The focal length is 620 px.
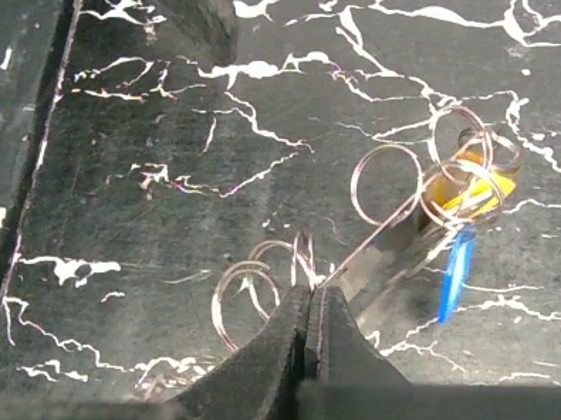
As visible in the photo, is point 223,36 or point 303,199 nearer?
point 223,36

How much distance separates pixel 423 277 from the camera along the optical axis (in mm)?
237

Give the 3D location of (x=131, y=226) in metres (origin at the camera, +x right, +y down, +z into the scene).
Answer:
(-0.060, 0.007, 0.260)

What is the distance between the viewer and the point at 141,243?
25.7 cm

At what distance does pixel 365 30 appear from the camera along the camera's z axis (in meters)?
0.280

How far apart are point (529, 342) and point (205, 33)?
0.601 ft

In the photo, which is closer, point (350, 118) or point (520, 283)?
point (520, 283)

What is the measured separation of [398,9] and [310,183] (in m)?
0.095

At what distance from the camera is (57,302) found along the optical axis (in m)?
0.253

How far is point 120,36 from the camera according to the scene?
0.295 m

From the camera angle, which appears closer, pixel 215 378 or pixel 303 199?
pixel 215 378

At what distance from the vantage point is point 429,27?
0.908 feet

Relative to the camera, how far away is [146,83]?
284 mm

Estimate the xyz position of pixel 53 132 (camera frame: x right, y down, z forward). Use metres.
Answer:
(-0.098, -0.034, 0.281)

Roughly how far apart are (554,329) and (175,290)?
148 mm

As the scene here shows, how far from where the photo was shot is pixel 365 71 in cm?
27.3

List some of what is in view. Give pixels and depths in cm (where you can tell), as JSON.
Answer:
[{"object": "yellow key", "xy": [486, 186]}, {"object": "keyring", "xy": [388, 247]}, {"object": "blue key", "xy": [456, 277], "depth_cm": 22.7}]

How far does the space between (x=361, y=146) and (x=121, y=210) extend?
104 millimetres
